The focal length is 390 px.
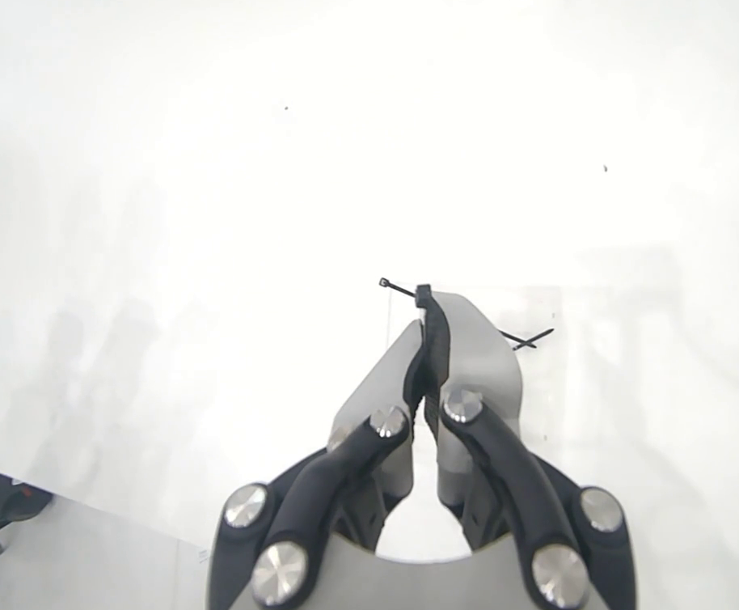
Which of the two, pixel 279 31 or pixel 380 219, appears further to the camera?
pixel 279 31

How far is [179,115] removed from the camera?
374 millimetres

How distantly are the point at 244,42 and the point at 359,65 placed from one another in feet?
0.398

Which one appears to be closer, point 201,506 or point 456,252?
point 456,252

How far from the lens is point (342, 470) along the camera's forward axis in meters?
0.067

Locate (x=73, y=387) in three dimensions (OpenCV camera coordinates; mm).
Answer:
(-290, 86, 414)

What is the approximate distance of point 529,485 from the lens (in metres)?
0.059

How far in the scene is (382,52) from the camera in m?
0.273

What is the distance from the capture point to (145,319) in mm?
372

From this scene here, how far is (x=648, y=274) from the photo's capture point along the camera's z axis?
0.176 meters

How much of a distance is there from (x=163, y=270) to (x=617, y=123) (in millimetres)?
373

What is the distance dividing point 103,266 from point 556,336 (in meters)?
0.425

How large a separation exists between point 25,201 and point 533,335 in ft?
1.880

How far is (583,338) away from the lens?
189mm

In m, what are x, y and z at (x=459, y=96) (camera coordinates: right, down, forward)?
(0.063, -0.137, 0.241)

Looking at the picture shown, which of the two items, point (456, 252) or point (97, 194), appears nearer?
point (456, 252)

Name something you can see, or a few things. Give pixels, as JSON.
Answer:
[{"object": "zip tie", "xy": [391, 285]}]

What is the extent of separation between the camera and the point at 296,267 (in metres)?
0.293
